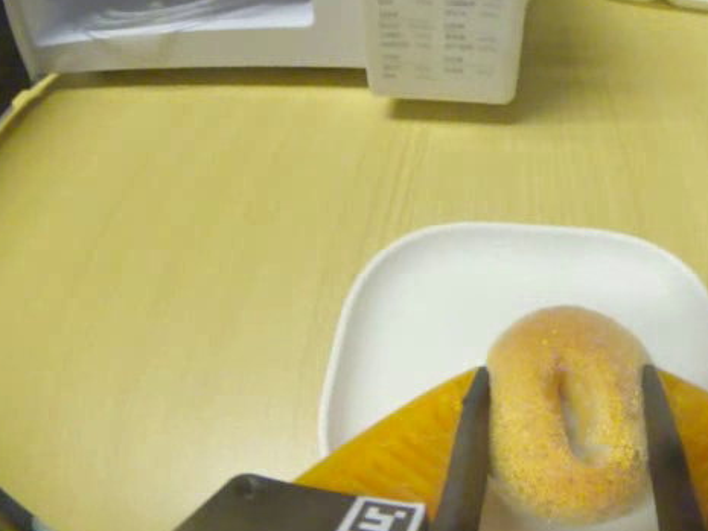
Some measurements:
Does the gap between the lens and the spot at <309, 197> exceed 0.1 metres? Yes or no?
yes
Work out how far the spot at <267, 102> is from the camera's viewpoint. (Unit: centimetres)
30.8 centimetres
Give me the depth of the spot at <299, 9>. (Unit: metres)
0.282 metres
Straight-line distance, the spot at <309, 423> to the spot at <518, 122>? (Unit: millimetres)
207 millimetres
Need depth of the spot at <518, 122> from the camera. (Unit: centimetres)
25.1 centimetres
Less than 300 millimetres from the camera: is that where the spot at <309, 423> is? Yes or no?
yes
